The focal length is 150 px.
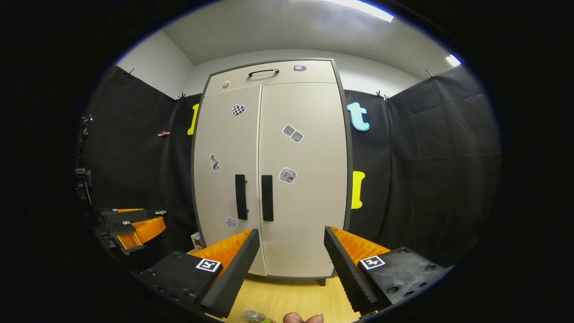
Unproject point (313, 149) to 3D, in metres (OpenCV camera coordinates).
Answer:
(0.071, -0.050, 0.387)

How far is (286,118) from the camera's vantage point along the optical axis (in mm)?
396

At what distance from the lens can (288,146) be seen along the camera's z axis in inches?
15.33

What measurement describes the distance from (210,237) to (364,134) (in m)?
1.233

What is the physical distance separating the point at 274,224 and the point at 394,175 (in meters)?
1.081

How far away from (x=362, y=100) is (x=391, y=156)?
0.625 m

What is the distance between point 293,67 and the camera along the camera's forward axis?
43.3cm

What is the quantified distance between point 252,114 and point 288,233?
0.400 m

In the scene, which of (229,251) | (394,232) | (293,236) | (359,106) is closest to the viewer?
(229,251)

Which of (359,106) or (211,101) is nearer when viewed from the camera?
(211,101)

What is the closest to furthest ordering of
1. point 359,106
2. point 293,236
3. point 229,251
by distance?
point 229,251 → point 293,236 → point 359,106

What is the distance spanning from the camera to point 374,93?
3.623ft

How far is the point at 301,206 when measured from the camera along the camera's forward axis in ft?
1.244

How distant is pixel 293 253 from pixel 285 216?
15.7cm

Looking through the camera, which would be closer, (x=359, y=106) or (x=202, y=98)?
(x=202, y=98)

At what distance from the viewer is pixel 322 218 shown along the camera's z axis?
1.234 ft

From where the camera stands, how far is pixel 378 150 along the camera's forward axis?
3.301 feet

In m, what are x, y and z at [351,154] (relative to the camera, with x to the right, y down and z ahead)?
(0.185, -0.033, 0.386)

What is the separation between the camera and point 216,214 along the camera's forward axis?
1.269 ft

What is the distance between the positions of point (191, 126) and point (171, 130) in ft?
0.763

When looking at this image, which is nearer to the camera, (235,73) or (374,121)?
(235,73)

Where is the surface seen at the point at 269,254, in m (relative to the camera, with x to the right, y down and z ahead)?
(-0.061, 0.329, 0.379)

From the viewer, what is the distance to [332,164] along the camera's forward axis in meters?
0.383
